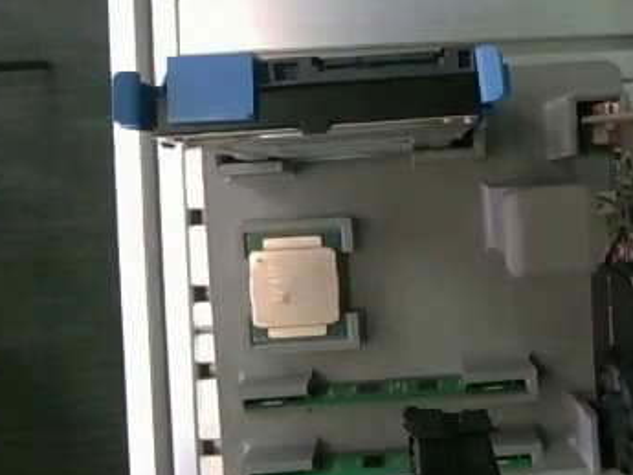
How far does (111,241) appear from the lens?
1.267m

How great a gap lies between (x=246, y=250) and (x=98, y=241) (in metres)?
0.960

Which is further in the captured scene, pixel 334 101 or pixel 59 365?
pixel 59 365

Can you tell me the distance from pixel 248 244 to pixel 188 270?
0.138 ft

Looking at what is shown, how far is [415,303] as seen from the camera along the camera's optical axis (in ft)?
1.208

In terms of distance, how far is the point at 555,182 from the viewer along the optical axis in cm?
35.6

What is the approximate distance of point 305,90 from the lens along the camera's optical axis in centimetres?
22.1

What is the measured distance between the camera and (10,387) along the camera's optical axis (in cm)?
130.9

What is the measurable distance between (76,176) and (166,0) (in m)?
0.944

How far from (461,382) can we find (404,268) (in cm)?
6.2

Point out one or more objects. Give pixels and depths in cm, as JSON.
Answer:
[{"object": "ram", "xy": [362, 386], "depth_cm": 36.8}]

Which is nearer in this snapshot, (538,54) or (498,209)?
(498,209)

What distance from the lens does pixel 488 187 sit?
1.160 ft

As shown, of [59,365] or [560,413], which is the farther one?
[59,365]

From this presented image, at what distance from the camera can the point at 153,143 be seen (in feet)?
1.298

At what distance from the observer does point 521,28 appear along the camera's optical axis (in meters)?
0.358

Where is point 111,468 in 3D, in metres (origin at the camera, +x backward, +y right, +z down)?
(-1.293, -0.336, 0.381)

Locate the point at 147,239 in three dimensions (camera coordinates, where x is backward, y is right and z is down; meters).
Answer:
(-0.394, -0.087, 0.000)
